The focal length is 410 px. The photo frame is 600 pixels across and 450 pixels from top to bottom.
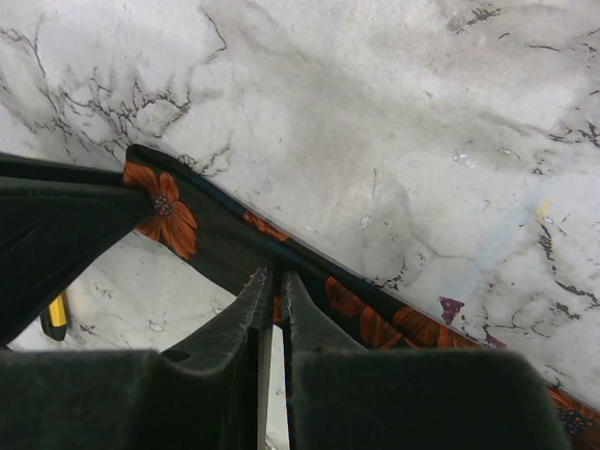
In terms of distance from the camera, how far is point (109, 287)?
21.0 centimetres

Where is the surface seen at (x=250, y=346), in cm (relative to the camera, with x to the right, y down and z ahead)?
(-1.2, 2.9, 9.8)

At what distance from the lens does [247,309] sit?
10.4 cm

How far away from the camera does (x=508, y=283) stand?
12.1 centimetres

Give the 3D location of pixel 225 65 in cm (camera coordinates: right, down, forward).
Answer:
(-2.7, -5.7, 14.6)

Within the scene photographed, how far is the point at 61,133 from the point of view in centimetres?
19.6

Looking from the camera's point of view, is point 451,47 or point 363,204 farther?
point 363,204

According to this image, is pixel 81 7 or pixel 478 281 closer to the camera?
pixel 478 281

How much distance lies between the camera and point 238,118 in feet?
0.487

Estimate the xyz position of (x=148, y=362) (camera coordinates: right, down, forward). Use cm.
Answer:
(-1.5, 1.3, 3.9)

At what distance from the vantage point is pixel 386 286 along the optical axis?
139 mm

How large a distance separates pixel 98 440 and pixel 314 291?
0.118m

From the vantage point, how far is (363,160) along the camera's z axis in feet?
0.431

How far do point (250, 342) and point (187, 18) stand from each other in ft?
0.392

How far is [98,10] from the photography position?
0.545 feet

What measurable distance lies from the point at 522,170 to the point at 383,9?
0.198 ft

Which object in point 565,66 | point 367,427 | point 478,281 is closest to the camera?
point 367,427

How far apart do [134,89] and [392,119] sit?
0.109m

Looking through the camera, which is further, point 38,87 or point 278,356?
point 38,87

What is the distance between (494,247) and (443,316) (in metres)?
0.029

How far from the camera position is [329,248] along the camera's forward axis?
14.5 centimetres

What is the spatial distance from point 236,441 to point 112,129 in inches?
5.91

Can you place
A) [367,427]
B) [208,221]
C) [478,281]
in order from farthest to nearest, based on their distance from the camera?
1. [208,221]
2. [478,281]
3. [367,427]
